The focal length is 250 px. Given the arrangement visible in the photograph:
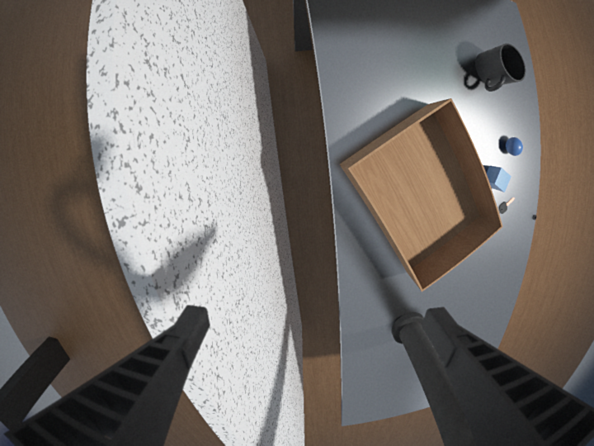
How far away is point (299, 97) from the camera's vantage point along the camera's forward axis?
974 mm

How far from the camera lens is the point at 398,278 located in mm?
506

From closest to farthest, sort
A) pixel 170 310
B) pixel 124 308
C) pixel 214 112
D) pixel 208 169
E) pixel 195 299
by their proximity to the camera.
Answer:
pixel 170 310 → pixel 195 299 → pixel 208 169 → pixel 214 112 → pixel 124 308

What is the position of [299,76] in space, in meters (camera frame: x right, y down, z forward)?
(0.009, -0.620, 0.946)

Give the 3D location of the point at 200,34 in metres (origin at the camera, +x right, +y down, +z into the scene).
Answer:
(-0.103, -0.200, 0.202)

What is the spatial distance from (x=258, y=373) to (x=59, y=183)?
5.511 feet

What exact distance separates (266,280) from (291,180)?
679 mm

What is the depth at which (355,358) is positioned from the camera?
1.895 ft

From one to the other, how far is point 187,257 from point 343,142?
34.4 centimetres

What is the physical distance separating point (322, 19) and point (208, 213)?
0.41 meters

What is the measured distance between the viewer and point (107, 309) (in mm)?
1329

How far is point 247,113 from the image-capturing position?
0.44 meters

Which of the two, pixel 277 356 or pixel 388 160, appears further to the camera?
pixel 277 356

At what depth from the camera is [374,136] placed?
41.9cm

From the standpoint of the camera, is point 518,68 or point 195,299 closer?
point 195,299

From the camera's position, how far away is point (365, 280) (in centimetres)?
50.6

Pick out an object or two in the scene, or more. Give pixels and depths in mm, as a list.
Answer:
- mug (495, 68): 312 mm
- key (504, 206): 451 mm
- block (498, 177): 397 mm
- ball (514, 146): 379 mm
- bin (427, 191): 445 mm

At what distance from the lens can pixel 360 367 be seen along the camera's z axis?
591 millimetres
